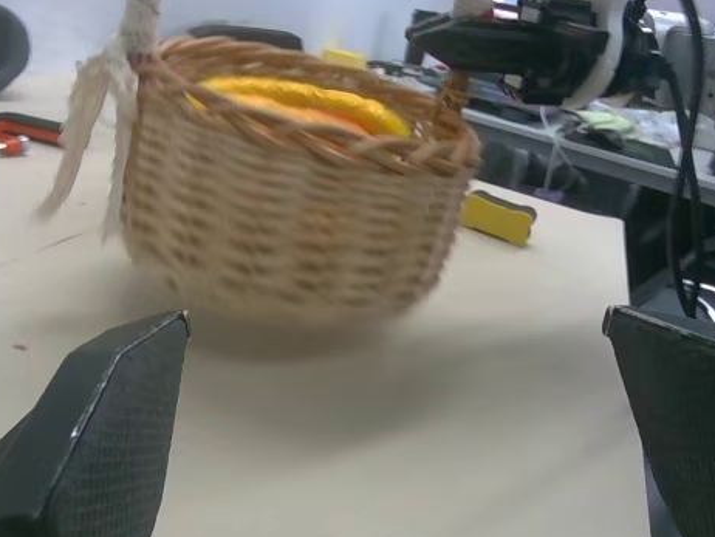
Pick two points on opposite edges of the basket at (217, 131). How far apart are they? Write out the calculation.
Actual size: about 20.4 cm
Edge pixels: (92, 59), (443, 262)
Size in the image = sqrt((443 - 92)^2 + (262 - 59)^2) = 405 px
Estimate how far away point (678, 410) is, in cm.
8.0
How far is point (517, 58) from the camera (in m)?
0.342
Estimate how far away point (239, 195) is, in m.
0.277
